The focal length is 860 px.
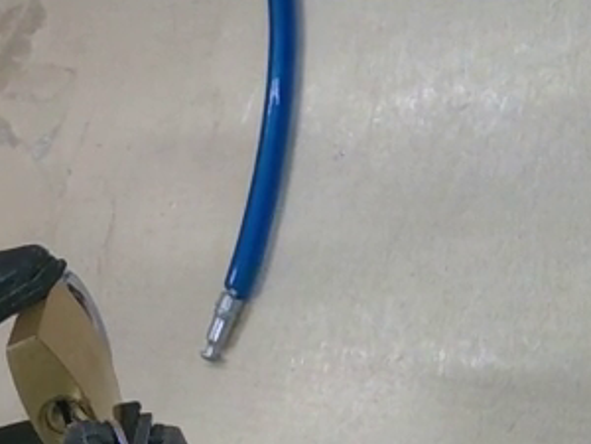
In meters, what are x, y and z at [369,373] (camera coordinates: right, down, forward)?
(0.029, 0.063, 0.360)

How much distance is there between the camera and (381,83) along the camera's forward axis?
0.386 meters

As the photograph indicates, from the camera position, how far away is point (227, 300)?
1.281 ft

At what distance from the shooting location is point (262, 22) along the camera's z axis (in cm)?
42.5

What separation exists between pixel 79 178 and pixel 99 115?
0.036 m

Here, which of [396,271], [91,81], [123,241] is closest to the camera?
[396,271]

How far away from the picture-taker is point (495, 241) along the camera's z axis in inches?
13.69

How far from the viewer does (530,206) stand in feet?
1.128

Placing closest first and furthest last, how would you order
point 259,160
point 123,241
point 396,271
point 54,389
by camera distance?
point 54,389 < point 396,271 < point 259,160 < point 123,241

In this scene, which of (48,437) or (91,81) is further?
(91,81)

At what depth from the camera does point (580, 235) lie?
33.3 centimetres

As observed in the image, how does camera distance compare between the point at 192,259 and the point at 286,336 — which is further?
the point at 192,259

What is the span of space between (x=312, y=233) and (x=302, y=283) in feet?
0.073

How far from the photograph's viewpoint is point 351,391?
0.362 m

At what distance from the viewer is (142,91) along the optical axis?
0.454m

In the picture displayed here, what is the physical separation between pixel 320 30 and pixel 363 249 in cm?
10.6

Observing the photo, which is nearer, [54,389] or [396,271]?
[54,389]

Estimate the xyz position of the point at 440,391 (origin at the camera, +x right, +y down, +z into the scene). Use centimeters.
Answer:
(5.5, 6.7, 34.5)

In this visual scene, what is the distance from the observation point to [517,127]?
353mm

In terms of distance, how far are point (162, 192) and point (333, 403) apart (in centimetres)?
14.2

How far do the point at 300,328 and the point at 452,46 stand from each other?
0.437ft

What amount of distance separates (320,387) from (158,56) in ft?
0.648

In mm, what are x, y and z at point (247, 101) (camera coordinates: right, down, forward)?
(-25, -57, 419)
